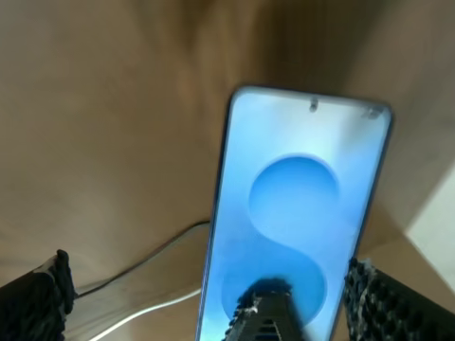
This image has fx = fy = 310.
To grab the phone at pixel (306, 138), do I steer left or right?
right
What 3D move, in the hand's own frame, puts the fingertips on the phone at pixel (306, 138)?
right: 1.7 inches / up: 1.0 inches / forward: 2.3 inches
